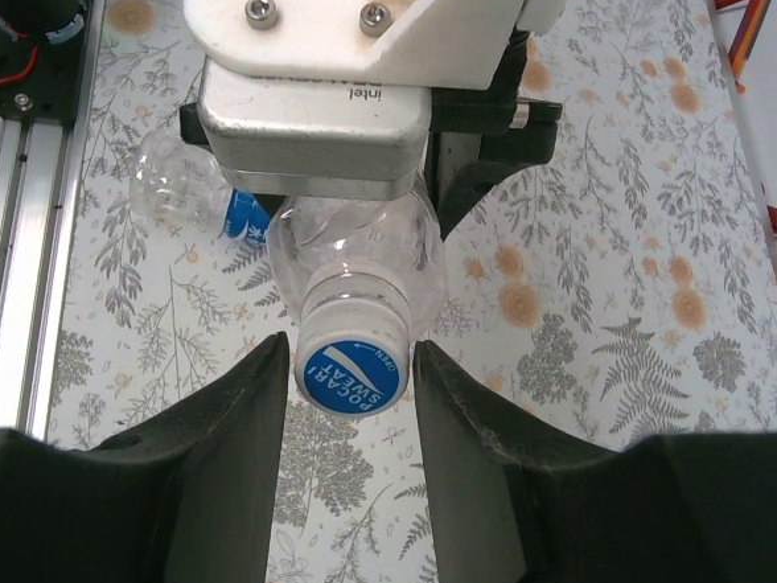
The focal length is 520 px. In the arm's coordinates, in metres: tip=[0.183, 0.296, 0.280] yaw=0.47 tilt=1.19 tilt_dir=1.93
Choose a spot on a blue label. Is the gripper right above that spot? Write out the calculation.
Blue label: at (352, 377)
Where the gripper would land: (350, 350)
Gap right in the image: about -0.004 m
Gap up in the image: about -0.009 m
Image right, in the arm's axes = (cos(yaw), sin(yaw)) = (cos(0.47), sin(0.47)) = (0.892, 0.453)
Image up, in the arm's axes = (-sin(yaw), cos(yaw)) = (-0.453, 0.892)
Move = gap right * image right + gap up * image up = -0.004 * (0.892, 0.453) + (-0.009) * (-0.453, 0.892) = (0.001, -0.010) m
Target = tip + move = (0.183, 0.296) + (0.001, -0.010) = (0.184, 0.286) m
Length of the move = sqrt(0.001^2 + (-0.010)^2) = 0.010 m
Lined up (within 0.02 m)? 0.010 < 0.02, so yes
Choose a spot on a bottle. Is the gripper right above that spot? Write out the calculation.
Bottle: at (358, 266)
Where the gripper would land: (350, 350)
Gap right in the image: about 0.000 m
Gap up in the image: about 0.022 m
Image right, in the arm's axes = (cos(yaw), sin(yaw)) = (cos(0.47), sin(0.47)) = (0.892, 0.453)
Image up, in the arm's axes = (-sin(yaw), cos(yaw)) = (-0.453, 0.892)
Move = gap right * image right + gap up * image up = 0.000 * (0.892, 0.453) + 0.022 * (-0.453, 0.892) = (-0.010, 0.020) m
Target = tip + move = (0.183, 0.296) + (-0.010, 0.020) = (0.173, 0.316) m
Length of the move = sqrt((-0.010)^2 + 0.020^2) = 0.022 m
Lined up (within 0.02 m)? 0.022 >= 0.02, so no
